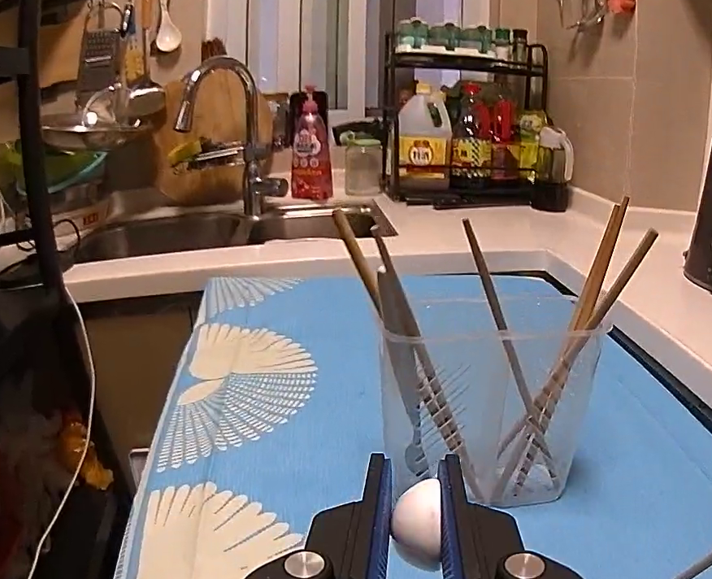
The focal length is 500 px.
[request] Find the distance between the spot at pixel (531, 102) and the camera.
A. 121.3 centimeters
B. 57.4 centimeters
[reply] A.
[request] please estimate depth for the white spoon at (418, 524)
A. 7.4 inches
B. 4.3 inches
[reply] B.
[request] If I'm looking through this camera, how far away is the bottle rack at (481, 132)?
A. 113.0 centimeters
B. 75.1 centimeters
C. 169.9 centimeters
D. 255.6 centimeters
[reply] A.
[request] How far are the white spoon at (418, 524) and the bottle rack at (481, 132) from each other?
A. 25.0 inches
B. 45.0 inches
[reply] B.
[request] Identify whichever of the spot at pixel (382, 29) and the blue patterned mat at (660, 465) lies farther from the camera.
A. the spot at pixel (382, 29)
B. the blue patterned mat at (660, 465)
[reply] A.
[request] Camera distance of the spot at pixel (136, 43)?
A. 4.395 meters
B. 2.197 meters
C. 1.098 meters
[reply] C.
